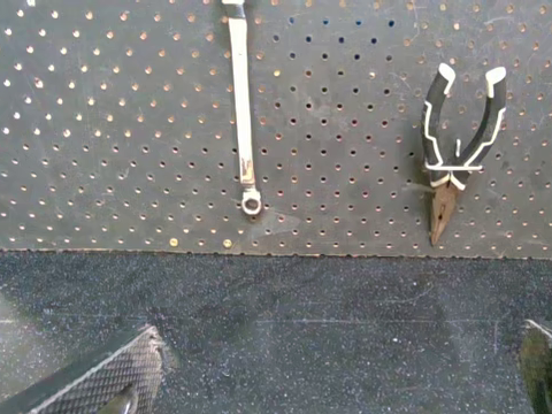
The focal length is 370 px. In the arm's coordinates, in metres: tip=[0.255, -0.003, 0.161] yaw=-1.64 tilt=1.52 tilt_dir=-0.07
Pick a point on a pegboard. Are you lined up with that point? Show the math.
Pegboard: at (87, 138)
Where the gripper would land, going straight down: below the picture
Error right in the picture: about -0.229 m
Error up in the picture: about 0.235 m
Picture right, in the arm's axes = (cos(yaw), sin(yaw)) = (cos(-1.64), sin(-1.64)) = (-0.069, -0.998)
Picture up, in the arm's axes = (-sin(yaw), cos(yaw)) = (0.998, -0.069)
Move = error right * picture right + error up * picture up = -0.229 * (-0.069, -0.998) + 0.235 * (0.998, -0.069) = (0.250, 0.212) m
New position = tip + move = (0.255, -0.003) + (0.250, 0.212) = (0.505, 0.209) m
Distance to move = sqrt(0.250^2 + 0.212^2) = 0.328 m
Lined up (within 0.02 m)? 0.328 >= 0.02, so no
